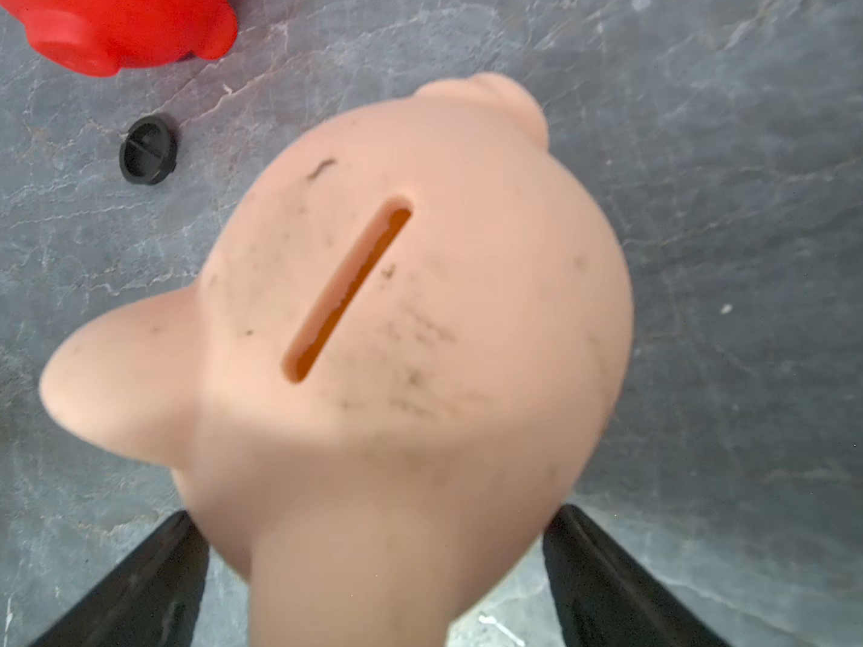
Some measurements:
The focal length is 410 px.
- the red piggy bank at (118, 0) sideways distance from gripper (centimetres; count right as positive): -10.7
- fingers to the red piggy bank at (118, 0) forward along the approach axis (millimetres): 128
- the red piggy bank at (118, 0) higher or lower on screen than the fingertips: higher
